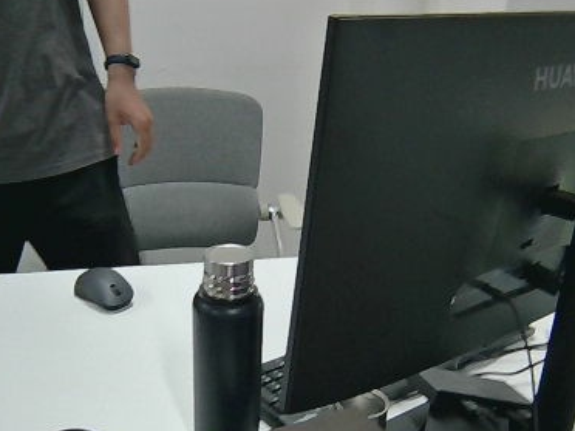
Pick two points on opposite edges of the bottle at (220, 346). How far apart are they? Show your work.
Physical size ≈ 6.5 cm
Endpoints: (193, 346), (260, 346)
Apparent size = 260 - 193 = 67 px
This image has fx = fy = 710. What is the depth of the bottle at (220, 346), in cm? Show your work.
Depth = focal length * physical size / apparent size = 710 * 6.5 / 67 = 68.9 cm
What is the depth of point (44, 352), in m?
0.928
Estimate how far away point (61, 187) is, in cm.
125.2
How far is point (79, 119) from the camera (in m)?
1.205
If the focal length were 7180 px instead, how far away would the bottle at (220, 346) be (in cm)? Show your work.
Depth = focal length * physical size / apparent size = 7180 * 6.5 / 67 = 696.6 cm
